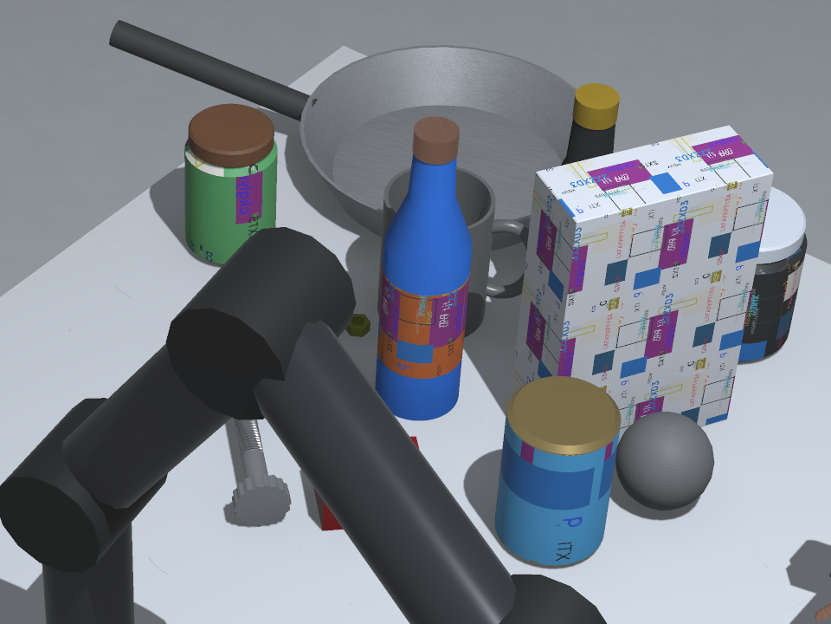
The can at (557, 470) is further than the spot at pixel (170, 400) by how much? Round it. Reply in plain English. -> Around 1 foot, I think.
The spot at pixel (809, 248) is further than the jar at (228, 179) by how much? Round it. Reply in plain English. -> Around 5 feet, I think.
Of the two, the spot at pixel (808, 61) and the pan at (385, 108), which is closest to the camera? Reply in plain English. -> That would be the pan at (385, 108).
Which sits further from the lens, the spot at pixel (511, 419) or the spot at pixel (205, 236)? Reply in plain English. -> The more distant is the spot at pixel (205, 236).
